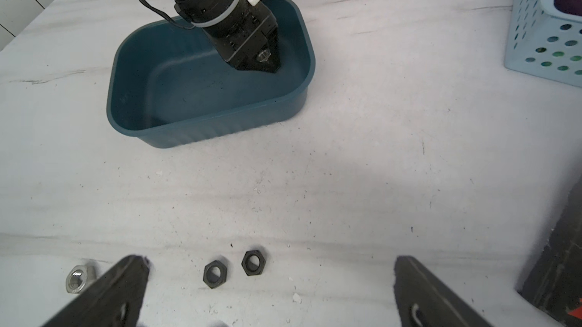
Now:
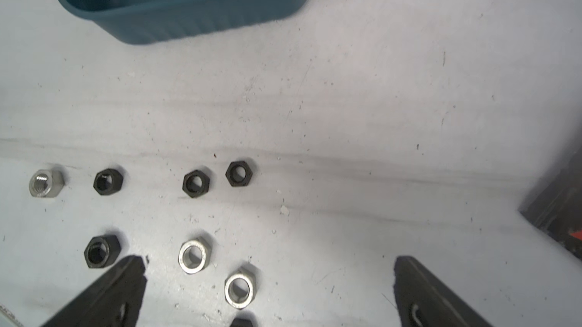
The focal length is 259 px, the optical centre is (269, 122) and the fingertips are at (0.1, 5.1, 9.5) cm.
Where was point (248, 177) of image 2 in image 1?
[261, 265]
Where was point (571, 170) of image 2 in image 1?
[553, 247]
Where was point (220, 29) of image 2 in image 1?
[234, 132]
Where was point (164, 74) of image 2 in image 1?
[187, 172]
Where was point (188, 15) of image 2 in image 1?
[209, 125]
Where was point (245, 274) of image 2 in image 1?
out of view
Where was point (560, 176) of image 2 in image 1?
[545, 254]
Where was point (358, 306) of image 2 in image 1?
out of view
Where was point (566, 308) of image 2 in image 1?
out of view
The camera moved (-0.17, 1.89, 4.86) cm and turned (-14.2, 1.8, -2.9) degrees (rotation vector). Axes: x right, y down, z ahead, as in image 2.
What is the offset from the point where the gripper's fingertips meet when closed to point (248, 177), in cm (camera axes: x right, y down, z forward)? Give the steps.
Match in image 1: (261, 265)
Lens distortion: small, but non-square pixels can throw off triangulation
Depth ≈ 22.3 cm
Right of the camera ≈ -1.8 cm
Down from the camera ≈ 4.4 cm
From the fingertips = (right, down, depth) − fingertips = (-1.8, 4.4, 22.3) − (0.1, 5.1, 9.5) = (-1.9, -0.7, 12.8) cm
Is that point where the fingertips would close? no
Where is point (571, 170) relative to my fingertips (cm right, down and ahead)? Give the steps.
Match in image 1: (553, 247)
Lens distortion: small
Corrected for the turn = (553, 247) rotated by (14.2, -1.8, 2.9) degrees = (509, 184)
Shift in x = 509 − 571 = -62 px
Pixels from centre = 509 − 269 = 240 px
Depth = (focal length × move right − pixels from centre × move ahead) / shift = (259 × (-0.17) − 240 × 4.86) / (-62) = (-44.03 − 1166.4) / (-62) = -1210.43 / (-62) = 19.5 cm
Right of the camera ≈ 22.9 cm
Down from the camera ≈ 3.4 cm
From the fingertips = (right, down, depth) − fingertips = (22.9, 3.4, 19.5) − (0.1, 5.1, 9.5) = (22.8, -1.7, 10.0) cm
Is that point where the fingertips would close? no
